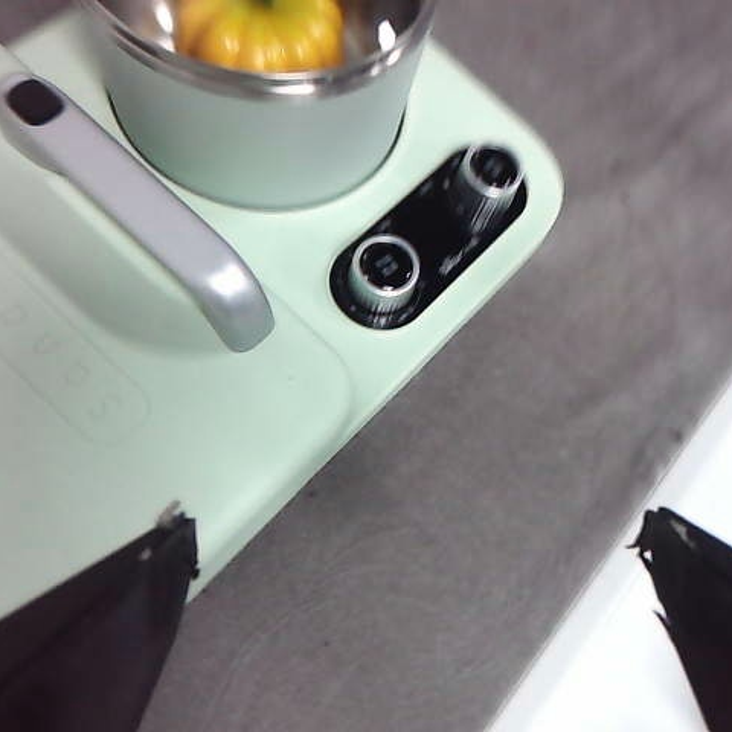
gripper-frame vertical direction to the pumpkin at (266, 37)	up
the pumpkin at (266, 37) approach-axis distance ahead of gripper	237 millimetres
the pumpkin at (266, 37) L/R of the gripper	left
